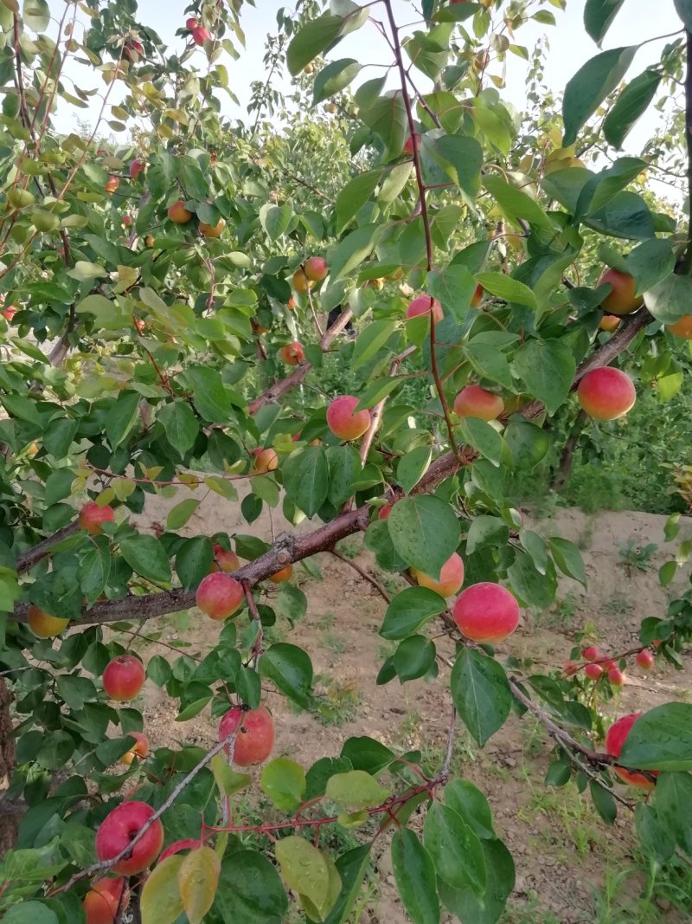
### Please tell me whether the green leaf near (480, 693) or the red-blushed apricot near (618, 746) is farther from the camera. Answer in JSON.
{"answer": "red-blushed apricot"}

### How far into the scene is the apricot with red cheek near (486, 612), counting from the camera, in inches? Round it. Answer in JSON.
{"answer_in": 22}

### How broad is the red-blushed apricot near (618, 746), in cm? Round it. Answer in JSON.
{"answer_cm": 4}

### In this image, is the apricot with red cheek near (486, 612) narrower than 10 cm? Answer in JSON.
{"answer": true}

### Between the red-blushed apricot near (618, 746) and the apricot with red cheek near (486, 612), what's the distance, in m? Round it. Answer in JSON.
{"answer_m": 0.15}

